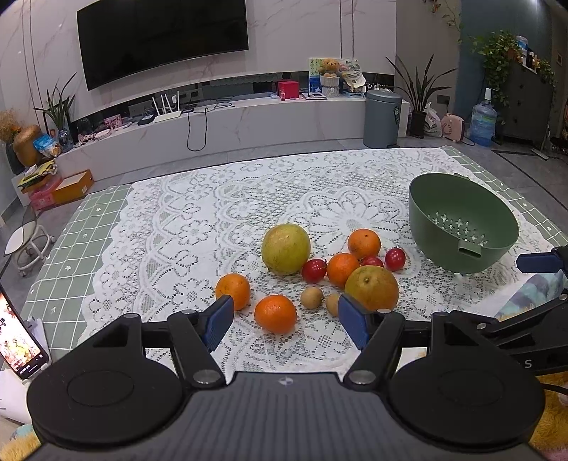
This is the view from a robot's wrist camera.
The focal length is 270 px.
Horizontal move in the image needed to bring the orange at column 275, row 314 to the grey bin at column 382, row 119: right.
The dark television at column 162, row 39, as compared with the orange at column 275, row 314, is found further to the left in the image.
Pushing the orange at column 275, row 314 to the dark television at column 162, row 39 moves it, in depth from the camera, farther
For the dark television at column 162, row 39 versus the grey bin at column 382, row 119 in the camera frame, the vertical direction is up.
